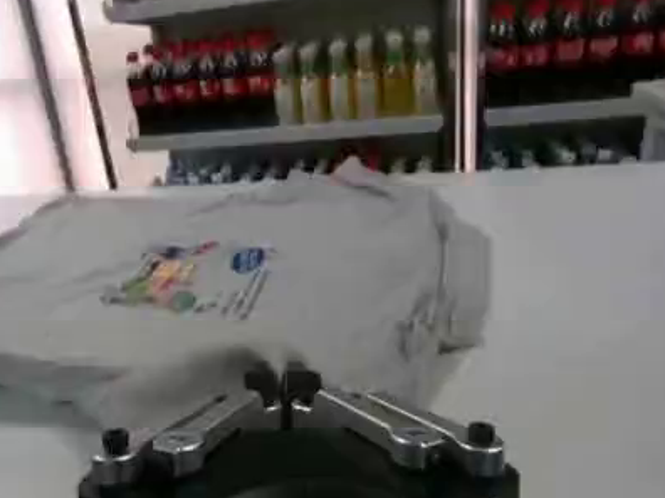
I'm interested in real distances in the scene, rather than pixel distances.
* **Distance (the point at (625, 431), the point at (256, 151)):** 1.54 meters
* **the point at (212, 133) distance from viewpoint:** 1.52 meters
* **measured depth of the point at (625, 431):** 0.31 meters
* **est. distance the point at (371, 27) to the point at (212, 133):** 0.60 meters
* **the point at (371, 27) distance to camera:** 1.71 meters
